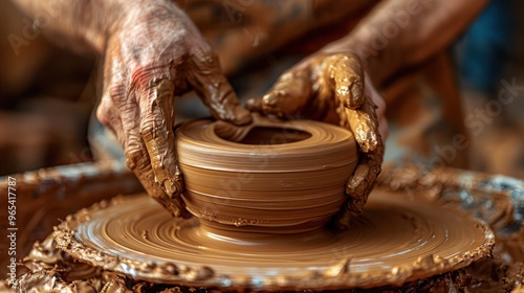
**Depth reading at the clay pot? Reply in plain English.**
The estimated depth of the clay pot from the camera is 68.9 centimeters.

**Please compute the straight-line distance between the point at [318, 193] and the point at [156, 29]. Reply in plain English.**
The real-world distance between the point at [318, 193] and the point at [156, 29] is approximately 19.2 centimeters.

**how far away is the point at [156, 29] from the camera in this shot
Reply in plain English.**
The depth of the point at [156, 29] is 78.3 centimeters.

